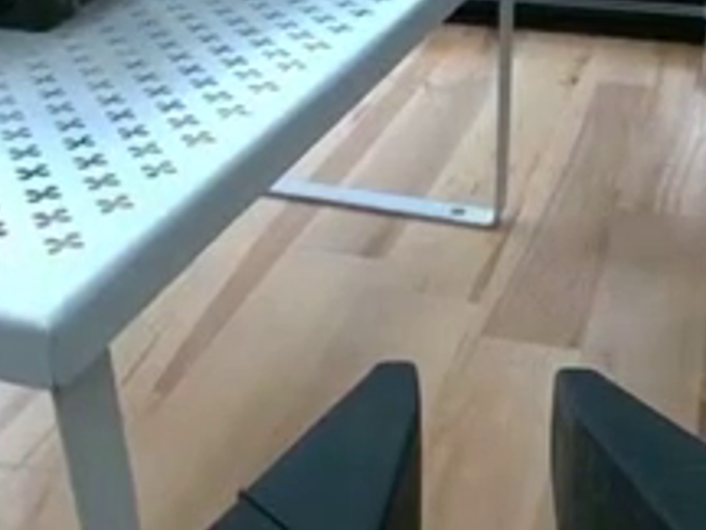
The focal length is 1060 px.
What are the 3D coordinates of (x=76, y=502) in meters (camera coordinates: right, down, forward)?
(-0.049, 0.042, 0.191)

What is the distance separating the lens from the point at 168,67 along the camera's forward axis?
0.885ft

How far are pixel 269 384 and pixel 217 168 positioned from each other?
0.178 metres

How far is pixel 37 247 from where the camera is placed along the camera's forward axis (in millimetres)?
187

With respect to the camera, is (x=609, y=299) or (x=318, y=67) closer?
(x=318, y=67)

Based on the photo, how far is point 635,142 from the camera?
55.7 cm

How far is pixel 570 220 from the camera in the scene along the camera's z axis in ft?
1.577

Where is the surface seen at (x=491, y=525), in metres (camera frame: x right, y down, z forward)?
(0.042, 0.077, 0.314)

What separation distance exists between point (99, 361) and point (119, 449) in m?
0.018

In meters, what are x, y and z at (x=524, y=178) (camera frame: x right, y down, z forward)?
(0.086, -0.044, 0.525)

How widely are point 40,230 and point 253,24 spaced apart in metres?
0.128

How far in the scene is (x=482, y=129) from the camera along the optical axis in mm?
577

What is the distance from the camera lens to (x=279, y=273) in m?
0.452

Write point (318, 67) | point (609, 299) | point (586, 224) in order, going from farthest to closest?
point (586, 224)
point (609, 299)
point (318, 67)

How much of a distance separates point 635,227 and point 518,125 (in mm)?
127

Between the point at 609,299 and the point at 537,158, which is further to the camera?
the point at 537,158

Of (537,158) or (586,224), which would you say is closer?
(586,224)

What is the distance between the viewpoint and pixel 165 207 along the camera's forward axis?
0.199m

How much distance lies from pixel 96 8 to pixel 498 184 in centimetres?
21.5

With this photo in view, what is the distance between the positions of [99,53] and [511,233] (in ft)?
0.792

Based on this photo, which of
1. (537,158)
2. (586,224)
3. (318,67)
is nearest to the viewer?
(318,67)

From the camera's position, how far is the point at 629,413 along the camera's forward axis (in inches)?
3.66

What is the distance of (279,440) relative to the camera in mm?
355
